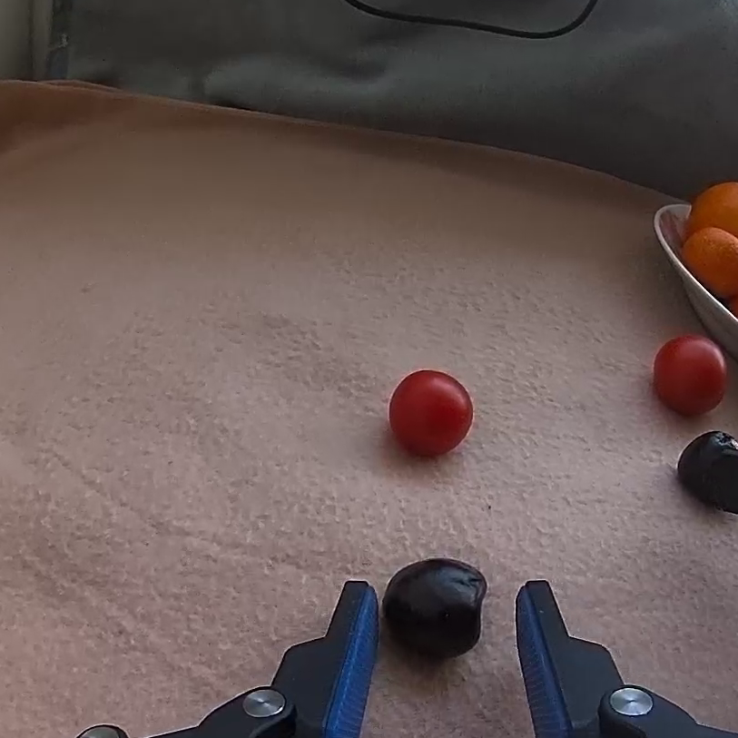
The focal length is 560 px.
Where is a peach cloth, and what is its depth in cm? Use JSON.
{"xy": [83, 462], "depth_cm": 13.0}
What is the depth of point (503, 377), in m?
0.198
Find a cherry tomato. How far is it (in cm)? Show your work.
Position in the image: (430, 409)
Edge pixels: (395, 390), (464, 436)
Size in pixels = √((464 − 395)² + (436 − 390)²) = 83 px
Real size ≈ 2.4 cm
Distance from the camera = focal length × real size ÷ size in pixels = 560 × 2.4 ÷ 83 = 16.2 cm
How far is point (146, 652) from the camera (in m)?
0.106
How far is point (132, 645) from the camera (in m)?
0.106
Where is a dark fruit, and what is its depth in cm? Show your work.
Position in the image: (436, 597)
Edge pixels: (425, 655), (439, 558)
Size in pixels = √((439 − 425)² + (655 − 558)²) = 98 px
Real size ≈ 2.3 cm
Distance from the camera = focal length × real size ÷ size in pixels = 560 × 2.3 ÷ 98 = 13.1 cm
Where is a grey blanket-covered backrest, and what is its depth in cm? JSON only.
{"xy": [673, 40], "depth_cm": 25.0}
